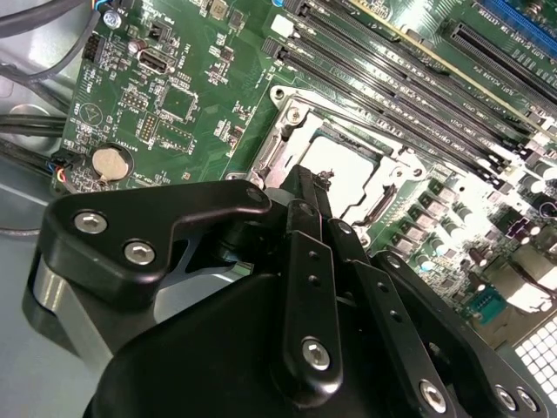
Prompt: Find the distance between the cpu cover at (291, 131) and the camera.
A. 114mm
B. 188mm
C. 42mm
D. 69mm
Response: B. 188mm

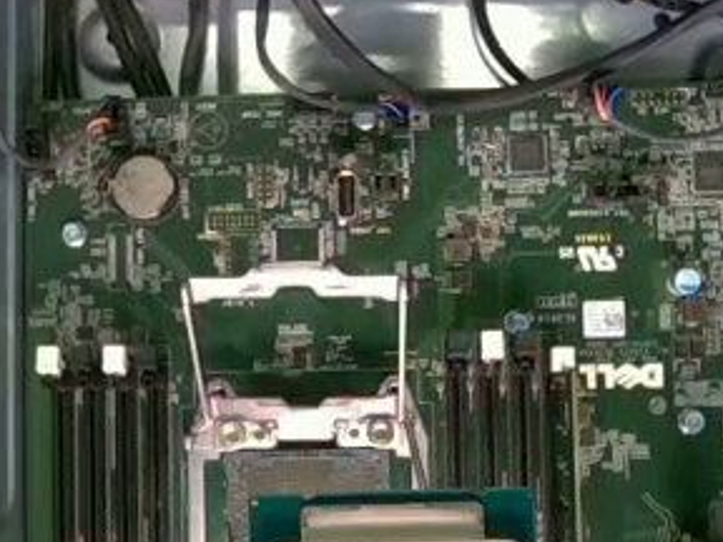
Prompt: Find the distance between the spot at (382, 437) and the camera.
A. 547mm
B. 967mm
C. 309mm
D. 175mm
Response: C. 309mm

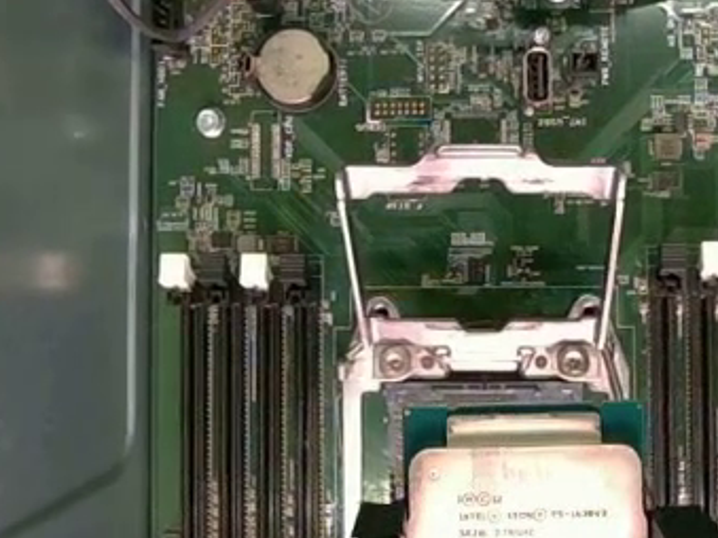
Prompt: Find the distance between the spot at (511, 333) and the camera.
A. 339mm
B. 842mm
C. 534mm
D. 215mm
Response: D. 215mm

